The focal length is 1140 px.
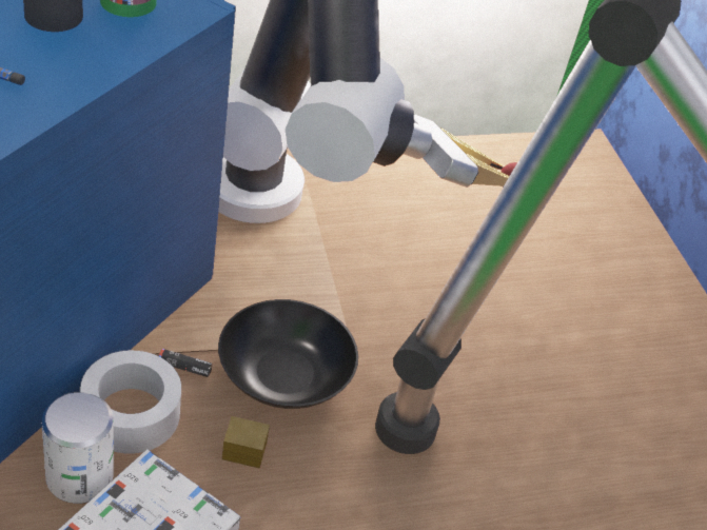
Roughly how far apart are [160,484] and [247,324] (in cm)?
26.1

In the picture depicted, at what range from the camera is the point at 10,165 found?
1.02 m

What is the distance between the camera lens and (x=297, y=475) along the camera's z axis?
1320 millimetres

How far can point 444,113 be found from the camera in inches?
80.76

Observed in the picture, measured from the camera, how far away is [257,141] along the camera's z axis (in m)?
1.52

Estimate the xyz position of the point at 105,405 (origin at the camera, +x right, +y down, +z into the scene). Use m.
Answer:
(-0.266, 0.150, 1.215)

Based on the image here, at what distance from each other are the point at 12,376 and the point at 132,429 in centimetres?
15.1

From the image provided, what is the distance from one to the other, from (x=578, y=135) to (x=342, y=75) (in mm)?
378

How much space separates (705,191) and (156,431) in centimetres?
85.1

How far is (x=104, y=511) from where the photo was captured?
1.22 metres

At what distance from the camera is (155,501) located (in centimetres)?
123.8

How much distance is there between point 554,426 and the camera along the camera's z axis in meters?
1.43

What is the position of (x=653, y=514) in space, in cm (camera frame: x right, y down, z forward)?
(35.4, 29.4, 135.7)

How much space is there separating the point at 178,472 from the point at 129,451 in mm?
74

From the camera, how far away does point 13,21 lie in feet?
3.81

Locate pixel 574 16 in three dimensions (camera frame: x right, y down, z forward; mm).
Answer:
(379, -427, 1971)

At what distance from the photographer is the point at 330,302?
5.000 feet
